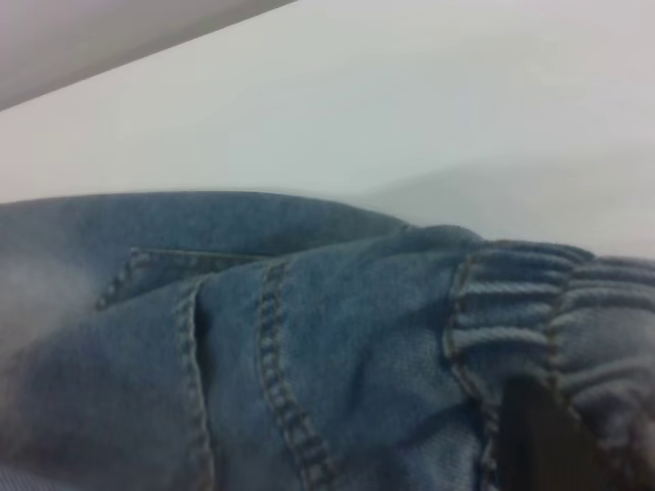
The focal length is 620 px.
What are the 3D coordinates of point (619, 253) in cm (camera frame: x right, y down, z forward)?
(10.4, 0.1, 22.0)

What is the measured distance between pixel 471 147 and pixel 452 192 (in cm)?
2.1

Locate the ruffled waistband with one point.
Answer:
(532, 307)

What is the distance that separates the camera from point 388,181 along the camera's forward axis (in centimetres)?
27.7

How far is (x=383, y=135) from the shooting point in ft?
0.937

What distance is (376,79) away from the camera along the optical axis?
11.68 inches

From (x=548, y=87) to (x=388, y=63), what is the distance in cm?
7.7

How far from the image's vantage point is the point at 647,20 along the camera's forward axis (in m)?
0.237

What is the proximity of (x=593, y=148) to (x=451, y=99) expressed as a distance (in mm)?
64

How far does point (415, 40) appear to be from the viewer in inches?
11.48

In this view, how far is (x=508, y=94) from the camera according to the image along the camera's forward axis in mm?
259

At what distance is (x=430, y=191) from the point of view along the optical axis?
264 millimetres

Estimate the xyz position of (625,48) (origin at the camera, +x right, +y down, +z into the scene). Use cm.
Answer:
(11.5, -7.7, 23.8)

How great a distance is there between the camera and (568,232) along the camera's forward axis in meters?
0.231

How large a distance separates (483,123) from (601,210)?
62 millimetres
